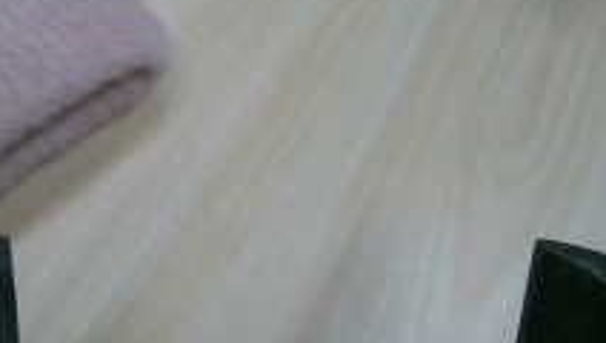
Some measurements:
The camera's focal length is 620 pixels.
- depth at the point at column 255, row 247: 5.6 inches
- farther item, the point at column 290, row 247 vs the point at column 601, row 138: the point at column 601, row 138
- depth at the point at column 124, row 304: 4.9 inches
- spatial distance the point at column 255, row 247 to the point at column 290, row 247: 0.3 inches
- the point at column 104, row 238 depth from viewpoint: 5.1 inches
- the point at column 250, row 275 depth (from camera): 5.4 inches
